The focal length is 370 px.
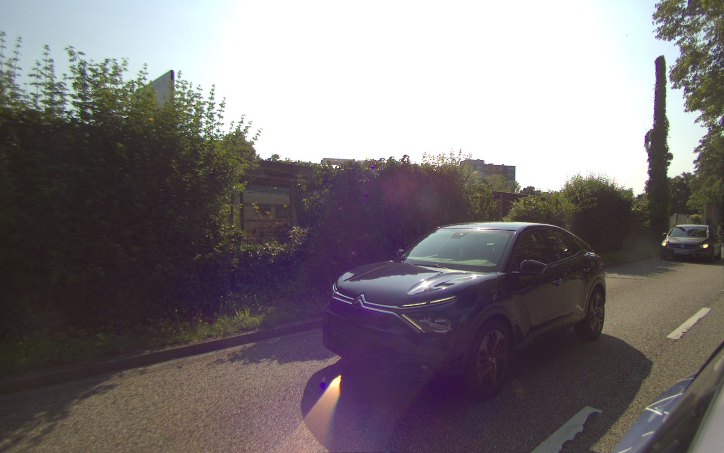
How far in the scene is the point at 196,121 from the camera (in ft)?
19.0

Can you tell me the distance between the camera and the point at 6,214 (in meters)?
4.00

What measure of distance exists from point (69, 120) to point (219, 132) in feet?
6.24

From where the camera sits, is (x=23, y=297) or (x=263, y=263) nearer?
(x=23, y=297)

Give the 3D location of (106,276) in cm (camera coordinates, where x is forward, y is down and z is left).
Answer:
(475, 66, 319)

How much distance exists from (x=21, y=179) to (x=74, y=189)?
0.49 meters

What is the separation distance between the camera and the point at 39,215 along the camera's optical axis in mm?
4348

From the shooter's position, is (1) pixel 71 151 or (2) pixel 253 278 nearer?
(1) pixel 71 151

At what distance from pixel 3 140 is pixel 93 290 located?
1.92 meters

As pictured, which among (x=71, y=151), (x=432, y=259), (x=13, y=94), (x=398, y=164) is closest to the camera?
(x=432, y=259)

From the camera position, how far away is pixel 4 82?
4.19m

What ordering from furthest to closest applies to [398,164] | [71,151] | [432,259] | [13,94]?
[398,164] > [13,94] > [71,151] > [432,259]

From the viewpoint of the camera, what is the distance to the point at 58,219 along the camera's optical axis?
14.8 ft

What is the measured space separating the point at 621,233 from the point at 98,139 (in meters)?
20.8

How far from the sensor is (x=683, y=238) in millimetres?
16172

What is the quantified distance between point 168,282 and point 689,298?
9711mm

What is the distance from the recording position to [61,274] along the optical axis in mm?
4540

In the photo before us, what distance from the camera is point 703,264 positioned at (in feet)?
46.3

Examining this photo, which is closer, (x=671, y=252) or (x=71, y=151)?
(x=71, y=151)

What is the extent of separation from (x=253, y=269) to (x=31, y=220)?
2.80 meters

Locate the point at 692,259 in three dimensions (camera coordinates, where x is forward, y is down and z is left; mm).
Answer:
(15851, 1510, -14214)

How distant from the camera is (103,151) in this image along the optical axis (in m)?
4.71

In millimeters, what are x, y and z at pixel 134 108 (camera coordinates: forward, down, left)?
(5012, -1459, 2983)
